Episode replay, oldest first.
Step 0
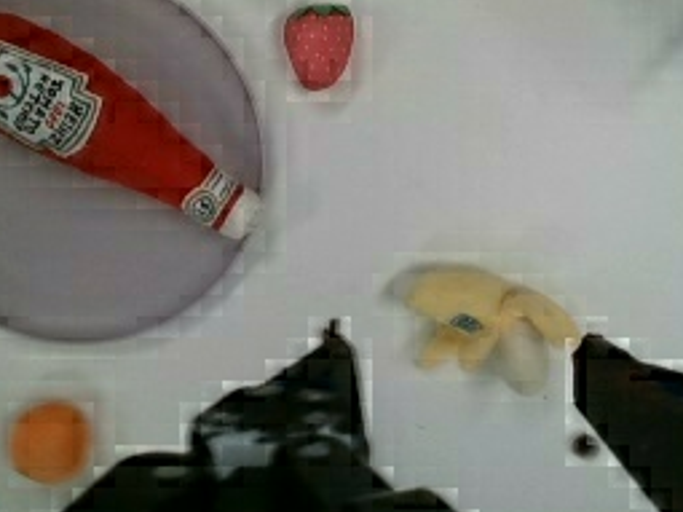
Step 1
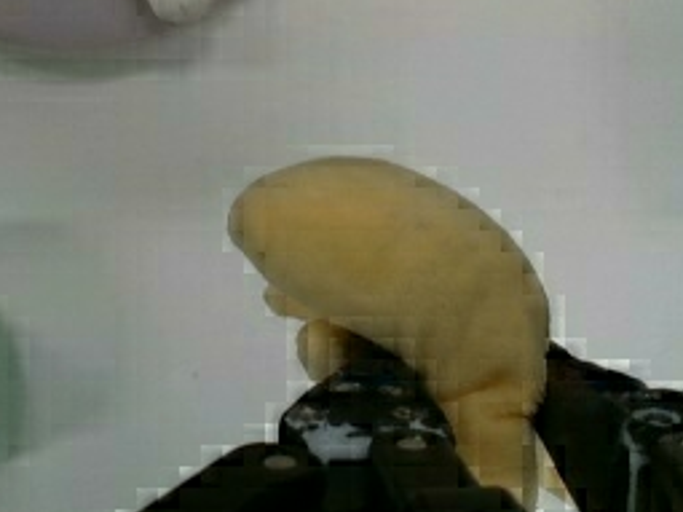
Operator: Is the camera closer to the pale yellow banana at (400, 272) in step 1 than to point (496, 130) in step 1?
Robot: Yes.
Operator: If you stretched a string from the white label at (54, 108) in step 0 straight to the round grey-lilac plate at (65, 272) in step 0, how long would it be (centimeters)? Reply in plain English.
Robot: The distance is about 12.2 cm.
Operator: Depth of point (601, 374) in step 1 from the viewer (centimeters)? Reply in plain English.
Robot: I'd say 15.1 cm.
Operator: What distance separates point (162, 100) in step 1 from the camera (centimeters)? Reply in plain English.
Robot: 42.7 cm, roughly.
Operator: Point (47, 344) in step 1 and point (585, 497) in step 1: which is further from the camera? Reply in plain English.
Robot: The farther one is point (47, 344) in step 1.
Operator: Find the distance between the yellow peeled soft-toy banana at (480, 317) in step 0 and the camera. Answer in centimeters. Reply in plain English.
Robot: 57.0 cm, roughly.
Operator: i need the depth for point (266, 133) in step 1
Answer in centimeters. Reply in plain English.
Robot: Estimated at 42.9 cm.
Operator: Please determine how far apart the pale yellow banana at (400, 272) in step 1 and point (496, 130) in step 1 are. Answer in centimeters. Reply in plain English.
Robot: That's roughly 29.0 cm.
